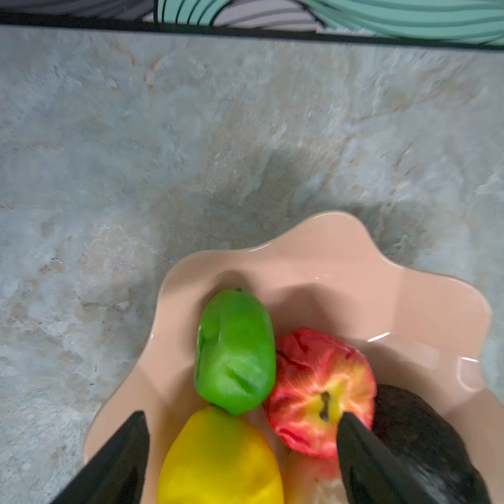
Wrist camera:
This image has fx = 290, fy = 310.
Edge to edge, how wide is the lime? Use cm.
4.4 centimeters

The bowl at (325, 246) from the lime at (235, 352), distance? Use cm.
8.3 centimeters

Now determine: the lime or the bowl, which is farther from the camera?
the bowl

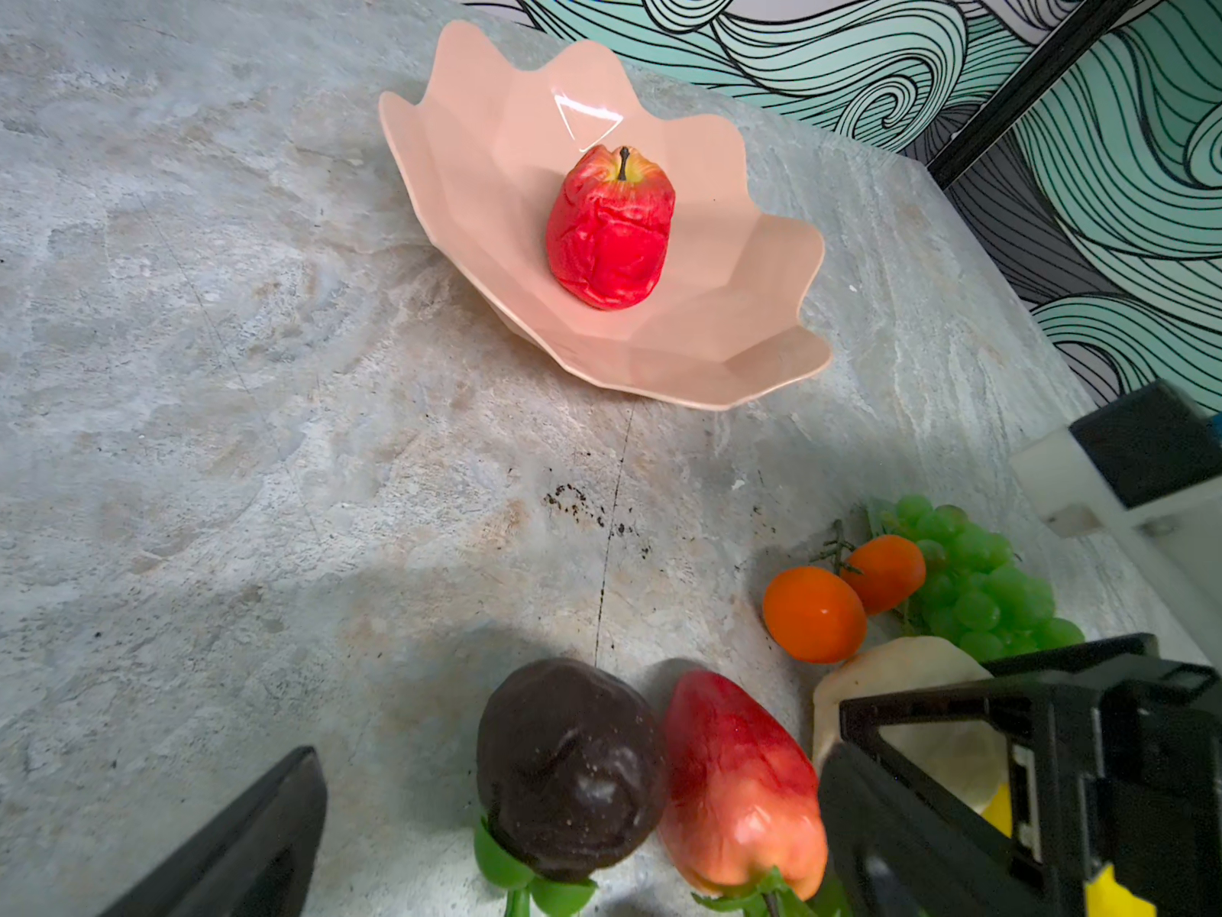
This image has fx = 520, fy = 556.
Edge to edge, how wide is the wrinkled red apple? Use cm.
6.4 centimeters

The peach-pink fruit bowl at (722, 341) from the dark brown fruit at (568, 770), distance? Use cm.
23.8 centimeters

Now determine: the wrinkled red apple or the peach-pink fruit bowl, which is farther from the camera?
the peach-pink fruit bowl

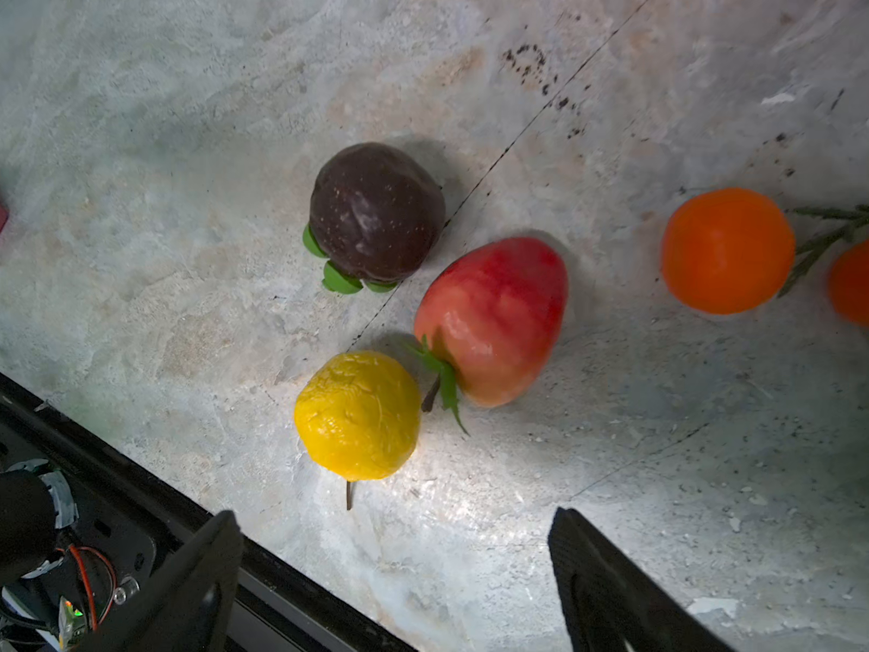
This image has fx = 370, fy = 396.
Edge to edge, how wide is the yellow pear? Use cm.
5.3 centimeters

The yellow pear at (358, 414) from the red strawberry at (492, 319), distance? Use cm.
6.3 centimeters

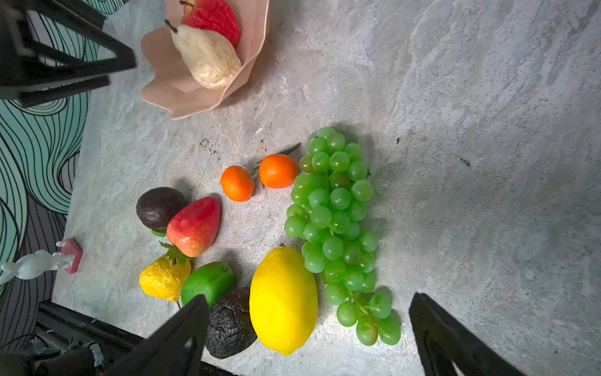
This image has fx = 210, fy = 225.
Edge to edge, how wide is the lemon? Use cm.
6.2 centimeters

